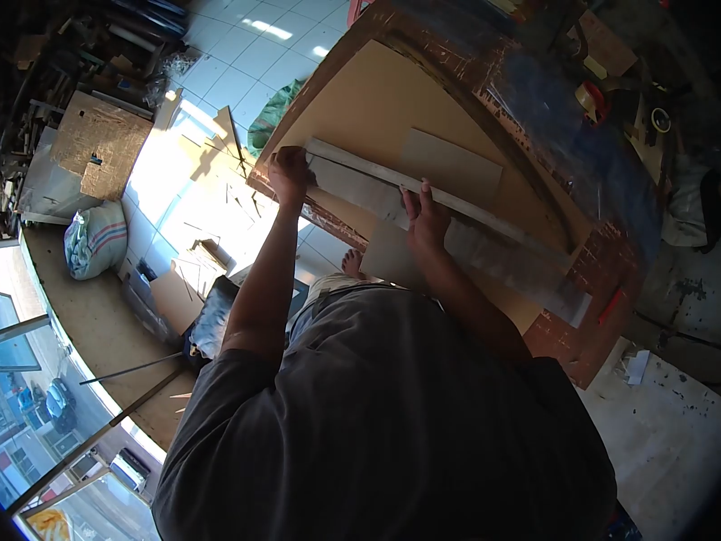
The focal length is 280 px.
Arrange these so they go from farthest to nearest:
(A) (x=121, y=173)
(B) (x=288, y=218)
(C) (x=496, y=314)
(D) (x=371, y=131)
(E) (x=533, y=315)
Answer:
(A) (x=121, y=173)
(E) (x=533, y=315)
(D) (x=371, y=131)
(B) (x=288, y=218)
(C) (x=496, y=314)

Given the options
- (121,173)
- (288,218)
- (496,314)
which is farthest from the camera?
(121,173)

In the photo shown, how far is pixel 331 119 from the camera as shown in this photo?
0.55 metres

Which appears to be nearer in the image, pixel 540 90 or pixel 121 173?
pixel 540 90

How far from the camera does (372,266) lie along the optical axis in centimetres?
59.0

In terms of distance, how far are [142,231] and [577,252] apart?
242.9 centimetres

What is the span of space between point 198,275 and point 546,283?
1726mm

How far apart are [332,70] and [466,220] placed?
1.563ft

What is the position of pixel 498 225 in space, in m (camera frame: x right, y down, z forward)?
(0.268, -0.085, 0.488)

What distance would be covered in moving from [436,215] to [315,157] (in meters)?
0.29

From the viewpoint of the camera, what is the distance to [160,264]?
1.57 meters

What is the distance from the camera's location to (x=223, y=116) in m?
1.42

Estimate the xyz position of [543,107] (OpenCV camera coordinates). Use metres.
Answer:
(0.484, -0.418, 0.510)

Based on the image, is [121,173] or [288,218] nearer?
[288,218]

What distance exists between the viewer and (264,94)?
1.41 m

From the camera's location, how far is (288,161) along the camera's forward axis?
52.8cm

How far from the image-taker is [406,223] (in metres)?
0.56

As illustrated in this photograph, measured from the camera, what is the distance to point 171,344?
1.60 metres

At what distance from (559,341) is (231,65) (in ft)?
7.64

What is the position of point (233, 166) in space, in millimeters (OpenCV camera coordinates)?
(-763, -623, 1454)

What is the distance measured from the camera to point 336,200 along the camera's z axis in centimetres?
59.3

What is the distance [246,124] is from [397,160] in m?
1.31

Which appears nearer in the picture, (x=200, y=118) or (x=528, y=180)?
(x=528, y=180)
